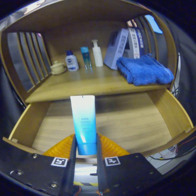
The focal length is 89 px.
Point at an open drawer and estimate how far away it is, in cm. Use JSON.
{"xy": [128, 122], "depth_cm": 26.8}
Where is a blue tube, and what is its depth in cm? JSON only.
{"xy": [83, 122], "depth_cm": 12.9}
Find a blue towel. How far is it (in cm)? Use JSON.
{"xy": [143, 70], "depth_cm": 20.1}
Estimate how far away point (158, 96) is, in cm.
25.3
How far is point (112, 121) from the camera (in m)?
0.29
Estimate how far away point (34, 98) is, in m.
0.28
